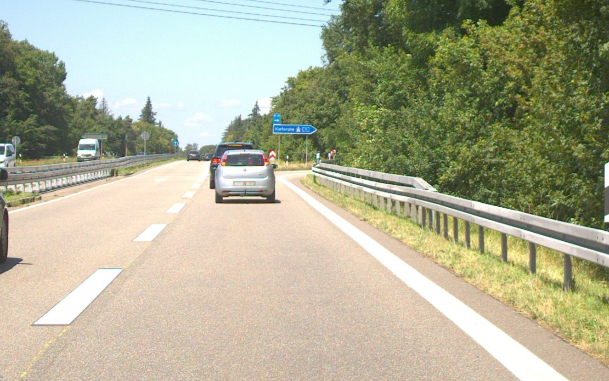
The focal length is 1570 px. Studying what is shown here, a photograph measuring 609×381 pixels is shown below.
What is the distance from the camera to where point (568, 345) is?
12650mm

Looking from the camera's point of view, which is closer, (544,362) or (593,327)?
(544,362)

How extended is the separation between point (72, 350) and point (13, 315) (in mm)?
2916

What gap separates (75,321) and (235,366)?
3.52 meters

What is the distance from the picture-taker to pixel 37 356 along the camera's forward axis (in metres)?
11.9

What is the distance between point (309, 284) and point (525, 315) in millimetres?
4331

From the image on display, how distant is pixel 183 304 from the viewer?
1615 centimetres

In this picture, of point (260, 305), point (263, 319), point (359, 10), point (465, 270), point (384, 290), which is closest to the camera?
point (263, 319)

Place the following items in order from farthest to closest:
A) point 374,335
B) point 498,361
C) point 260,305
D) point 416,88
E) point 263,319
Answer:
1. point 416,88
2. point 260,305
3. point 263,319
4. point 374,335
5. point 498,361

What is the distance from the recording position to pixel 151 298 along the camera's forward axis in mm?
16691

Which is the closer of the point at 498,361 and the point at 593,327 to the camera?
the point at 498,361

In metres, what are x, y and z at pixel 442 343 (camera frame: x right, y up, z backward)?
(1.12, -1.23, -12.84)

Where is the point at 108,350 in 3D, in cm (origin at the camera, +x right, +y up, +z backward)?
(-153, -124, -1227)

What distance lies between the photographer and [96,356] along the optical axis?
11.9 m

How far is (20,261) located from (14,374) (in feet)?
39.0

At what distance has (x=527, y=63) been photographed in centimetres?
3448

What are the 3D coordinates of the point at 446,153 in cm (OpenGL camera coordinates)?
(401, 104, -4470)

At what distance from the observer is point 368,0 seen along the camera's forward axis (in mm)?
69701

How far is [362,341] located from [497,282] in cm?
624

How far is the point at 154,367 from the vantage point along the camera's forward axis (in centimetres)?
1126

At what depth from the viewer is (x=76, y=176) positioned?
6345cm

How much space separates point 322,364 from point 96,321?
3.44 metres
